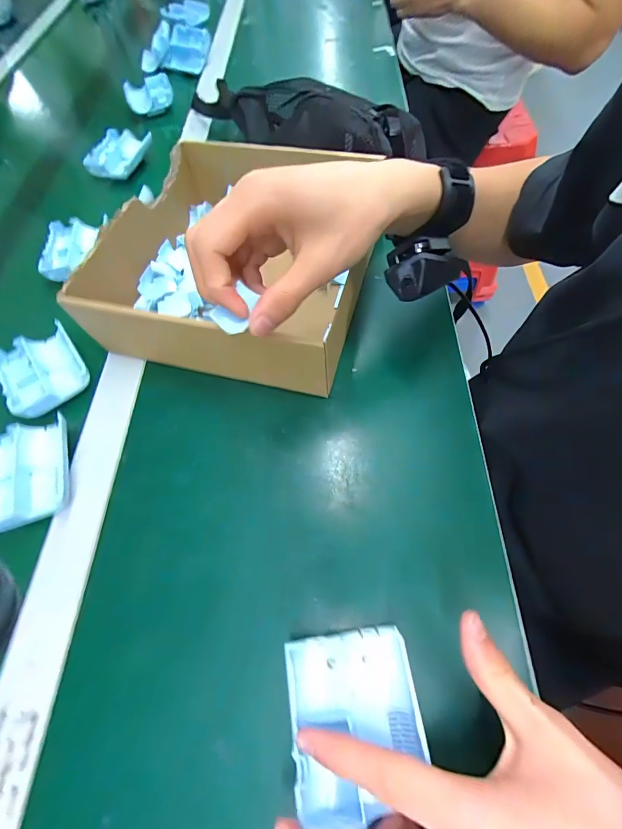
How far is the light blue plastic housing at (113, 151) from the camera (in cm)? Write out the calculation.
Edge pixels: (84, 157), (144, 157)
Actual size ≈ 8.4 cm
Apparent size = 144 − 84 = 60 px
Focal length ≈ 360 px
Distance from the camera = focal length × actual size / apparent size = 360 × 8.4 / 60 = 50.4 cm
